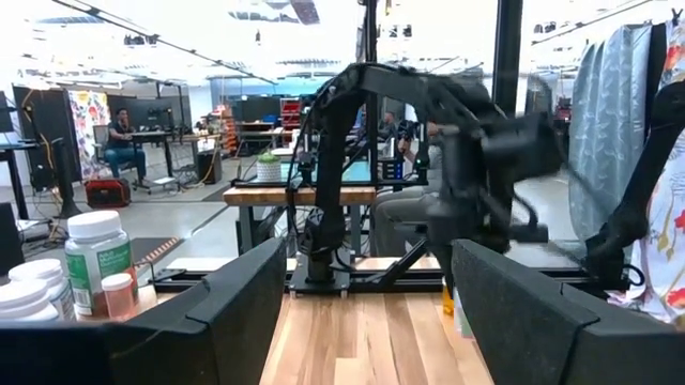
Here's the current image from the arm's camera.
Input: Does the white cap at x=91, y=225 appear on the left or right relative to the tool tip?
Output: Left
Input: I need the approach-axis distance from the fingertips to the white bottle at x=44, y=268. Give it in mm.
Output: Around 203 mm
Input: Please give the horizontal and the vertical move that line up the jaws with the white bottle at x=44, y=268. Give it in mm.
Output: Left 315 mm, down 133 mm
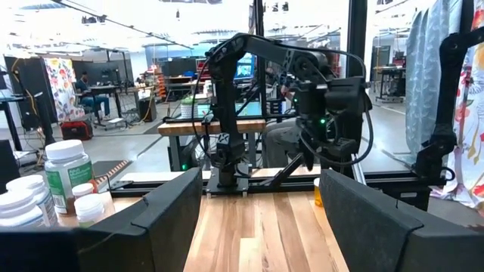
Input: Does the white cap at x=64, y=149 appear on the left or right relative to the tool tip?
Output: Left
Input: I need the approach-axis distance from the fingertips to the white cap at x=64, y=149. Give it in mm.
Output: Around 257 mm
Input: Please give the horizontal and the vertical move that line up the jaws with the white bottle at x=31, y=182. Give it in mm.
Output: Left 310 mm, down 120 mm
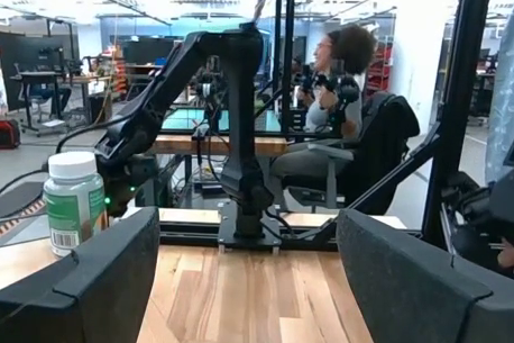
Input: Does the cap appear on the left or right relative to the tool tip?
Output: Left
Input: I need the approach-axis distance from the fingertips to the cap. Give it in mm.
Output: Around 271 mm
